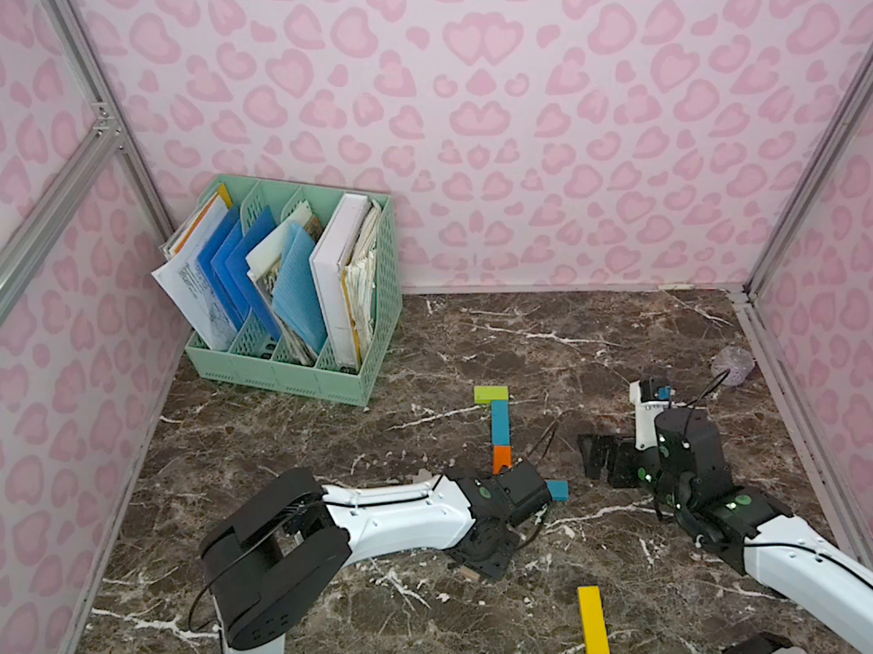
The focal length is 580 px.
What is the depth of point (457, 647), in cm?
80.2
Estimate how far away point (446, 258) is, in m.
1.221
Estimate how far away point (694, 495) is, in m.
0.641
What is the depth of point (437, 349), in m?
1.143
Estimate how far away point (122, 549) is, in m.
0.897
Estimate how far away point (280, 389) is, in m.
1.072
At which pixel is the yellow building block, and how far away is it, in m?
(592, 608), 0.823 m
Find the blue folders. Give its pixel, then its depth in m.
(223, 264), 0.980 m
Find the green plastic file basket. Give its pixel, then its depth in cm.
(287, 286), 92.5 cm
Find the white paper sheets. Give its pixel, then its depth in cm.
(182, 276), 94.8 cm
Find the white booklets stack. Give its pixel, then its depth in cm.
(342, 256), 90.7 cm
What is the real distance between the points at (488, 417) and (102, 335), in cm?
65.9
